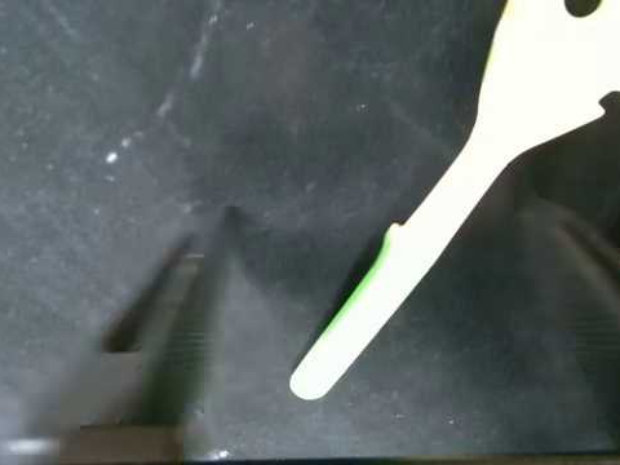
point x=417, y=292 camera depth (millimetres) = 133
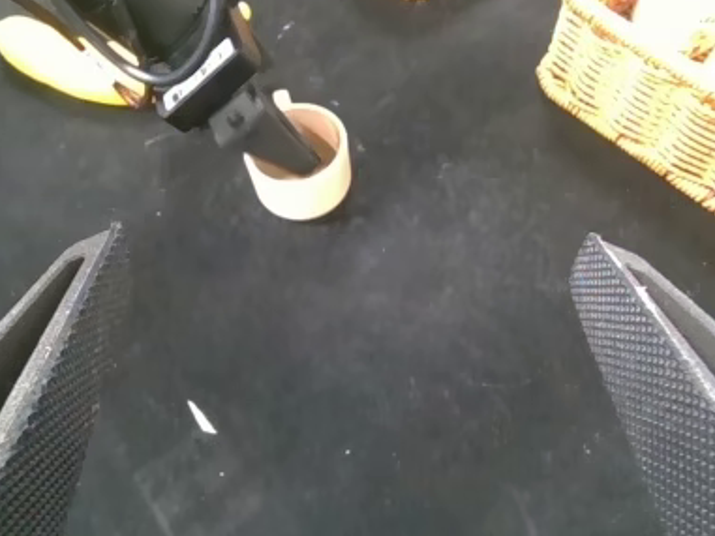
point x=224, y=388 camera depth (millimetres) = 303
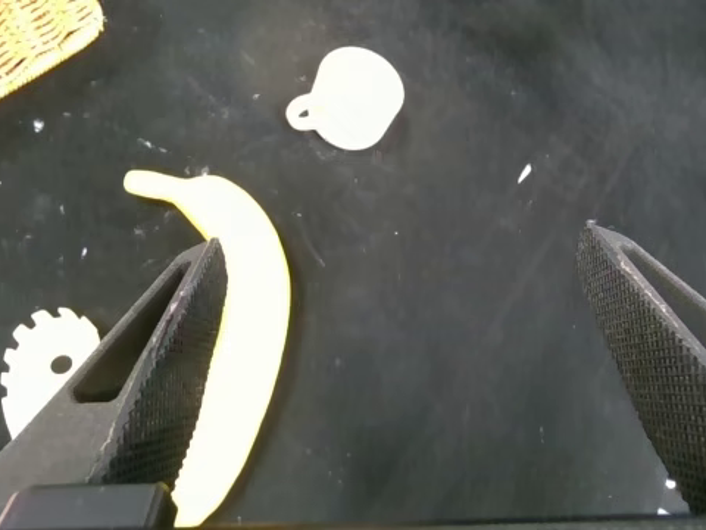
point x=462, y=99 camera depth (millimetres) = 366
